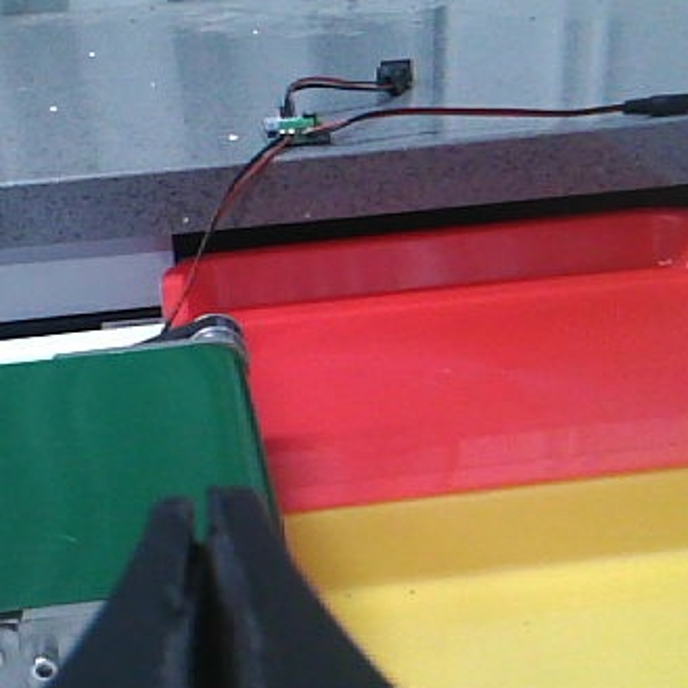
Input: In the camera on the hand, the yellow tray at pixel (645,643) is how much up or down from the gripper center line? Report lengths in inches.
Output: 6.3 inches down
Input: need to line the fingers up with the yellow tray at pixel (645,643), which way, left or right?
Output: right
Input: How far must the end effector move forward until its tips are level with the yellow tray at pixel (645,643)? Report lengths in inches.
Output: approx. 7.4 inches
